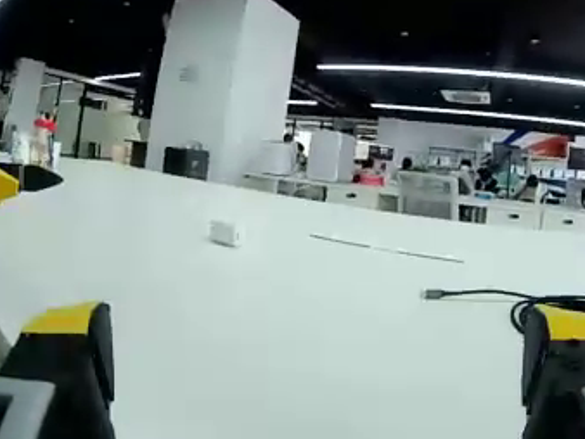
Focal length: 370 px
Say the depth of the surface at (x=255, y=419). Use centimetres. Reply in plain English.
The z-distance from the camera to the surface at (x=255, y=419) is 18.1 cm.
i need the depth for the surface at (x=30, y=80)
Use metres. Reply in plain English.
The camera is separated from the surface at (x=30, y=80) by 5.328 m.
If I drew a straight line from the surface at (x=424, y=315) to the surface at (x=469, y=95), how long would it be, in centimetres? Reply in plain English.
The surface at (x=469, y=95) lies at a distance from the surface at (x=424, y=315) of about 531.8 cm.
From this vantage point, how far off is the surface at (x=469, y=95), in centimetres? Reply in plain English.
The surface at (x=469, y=95) sits 468.0 cm from the camera.
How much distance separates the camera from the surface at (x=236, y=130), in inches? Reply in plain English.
The distance from the camera to the surface at (x=236, y=130) is 130.3 in.
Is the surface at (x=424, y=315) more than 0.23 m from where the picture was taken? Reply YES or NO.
YES
